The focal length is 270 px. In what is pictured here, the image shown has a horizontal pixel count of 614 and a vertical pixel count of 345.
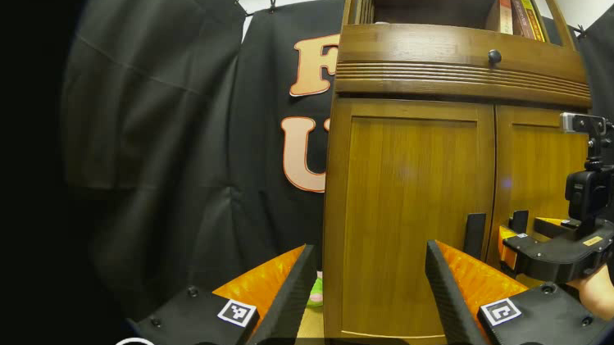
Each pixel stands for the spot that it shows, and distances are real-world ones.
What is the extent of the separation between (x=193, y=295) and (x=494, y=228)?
405 millimetres

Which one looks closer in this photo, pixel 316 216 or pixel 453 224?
pixel 453 224

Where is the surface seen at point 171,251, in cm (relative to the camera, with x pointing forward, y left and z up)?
(97.8, 60.1, -40.5)

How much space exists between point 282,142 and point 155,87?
0.582 metres

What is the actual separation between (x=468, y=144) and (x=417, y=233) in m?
0.166

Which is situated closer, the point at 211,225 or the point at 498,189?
the point at 498,189

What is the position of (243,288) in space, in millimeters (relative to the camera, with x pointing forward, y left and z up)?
(110, 33, -62)

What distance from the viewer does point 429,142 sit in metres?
0.337

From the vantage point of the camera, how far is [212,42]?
101.2 centimetres

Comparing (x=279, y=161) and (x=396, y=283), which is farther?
(x=279, y=161)

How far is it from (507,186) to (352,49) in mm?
357

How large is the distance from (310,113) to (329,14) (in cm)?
54.6

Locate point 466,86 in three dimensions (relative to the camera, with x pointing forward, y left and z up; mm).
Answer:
(310, -229, 139)

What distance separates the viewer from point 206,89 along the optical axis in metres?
1.048

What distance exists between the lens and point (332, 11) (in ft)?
3.206

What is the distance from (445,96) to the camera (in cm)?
32.7

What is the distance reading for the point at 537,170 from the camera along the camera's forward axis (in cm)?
29.8

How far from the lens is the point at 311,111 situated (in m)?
0.999

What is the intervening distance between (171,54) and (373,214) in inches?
38.70

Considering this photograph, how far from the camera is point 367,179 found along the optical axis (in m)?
0.368

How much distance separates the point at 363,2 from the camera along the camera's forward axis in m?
0.523
